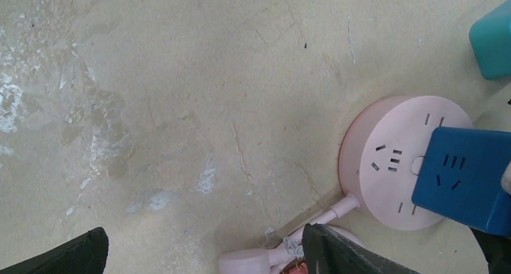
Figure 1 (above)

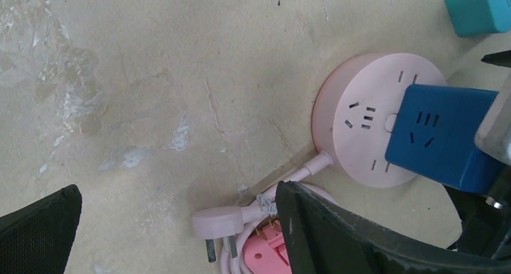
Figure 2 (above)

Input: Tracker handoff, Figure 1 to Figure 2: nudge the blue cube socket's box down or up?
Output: Up.
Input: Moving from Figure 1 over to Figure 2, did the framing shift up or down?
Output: Down.
